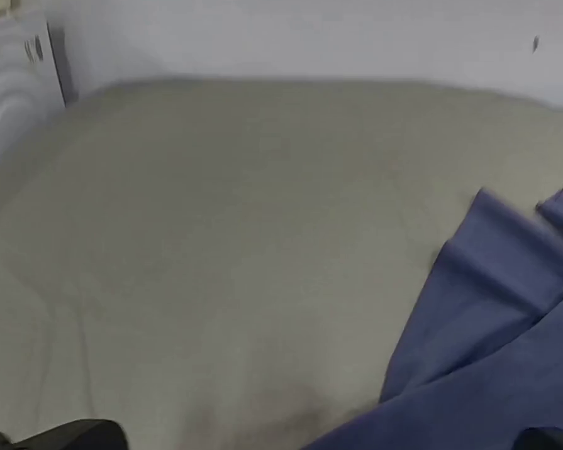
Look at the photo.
### Guess how far point <418, 21> is from the lens. Give it in centimetres.
92.1 cm.

### Guess how far point <55, 153> is from the lens. Give it in centimetres.
63.2 cm.

### Guess how far point <490, 87> is from the lens. Give it in centimetres.
99.2 cm.

### Guess how far point <41, 260> is from the lens. Give it in centimetres.
37.4 cm.

### Guess how far point <25, 281> is from the lens. Give it in centimetres.
34.7 cm.

### Guess how far point <148, 349> is from the lens. Give it in centimetres.
27.1 cm.

### Give me the range from the camera to point <239, 205>. Give it in centimetres.
42.6 cm.

### Please estimate how far point <239, 205> lies from point <418, 21>. Give it in centimetres.
89.9 cm.

